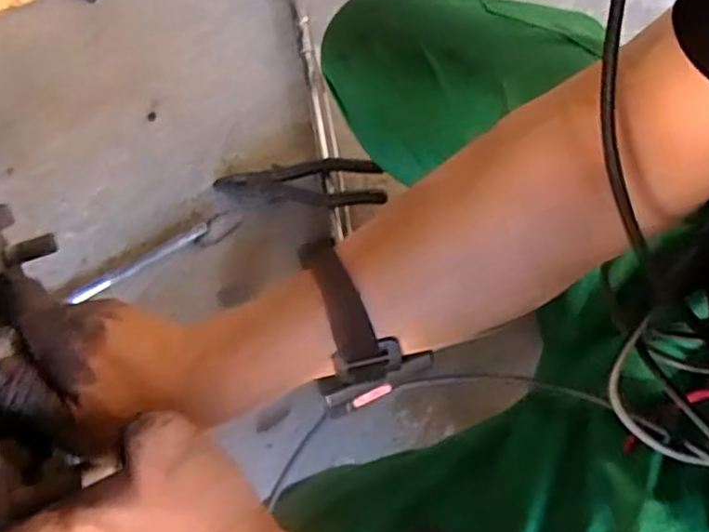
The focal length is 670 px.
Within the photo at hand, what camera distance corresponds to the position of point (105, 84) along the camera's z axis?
806 mm

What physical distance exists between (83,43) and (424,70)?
53.5 cm

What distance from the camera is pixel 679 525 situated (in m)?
0.38

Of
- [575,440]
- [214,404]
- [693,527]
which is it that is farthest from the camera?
[575,440]

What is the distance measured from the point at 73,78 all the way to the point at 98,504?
0.67 metres

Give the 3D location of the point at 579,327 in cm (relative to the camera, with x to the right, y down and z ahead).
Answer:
(15.0, 3.9, 47.3)

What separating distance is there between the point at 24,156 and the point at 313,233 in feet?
1.18

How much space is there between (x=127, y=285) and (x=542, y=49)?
48.2cm

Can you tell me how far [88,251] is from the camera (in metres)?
0.74

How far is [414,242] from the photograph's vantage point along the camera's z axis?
336mm

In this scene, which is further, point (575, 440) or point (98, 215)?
point (98, 215)

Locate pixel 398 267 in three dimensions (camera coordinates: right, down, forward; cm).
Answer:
(2.1, -0.1, 33.8)

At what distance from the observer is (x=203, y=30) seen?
0.83m

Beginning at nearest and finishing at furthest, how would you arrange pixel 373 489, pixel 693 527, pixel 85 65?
1. pixel 693 527
2. pixel 373 489
3. pixel 85 65

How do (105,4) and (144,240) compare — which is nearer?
(144,240)

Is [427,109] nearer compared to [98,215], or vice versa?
[427,109]

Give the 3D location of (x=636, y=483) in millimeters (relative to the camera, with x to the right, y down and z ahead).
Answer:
(154, 117, 400)

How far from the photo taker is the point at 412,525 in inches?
17.02

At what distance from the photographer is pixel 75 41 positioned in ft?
2.70

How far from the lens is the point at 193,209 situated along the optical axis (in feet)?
2.48

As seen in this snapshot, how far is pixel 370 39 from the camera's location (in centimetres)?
50.3

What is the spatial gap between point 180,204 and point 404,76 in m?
0.36

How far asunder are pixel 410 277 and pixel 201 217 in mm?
469
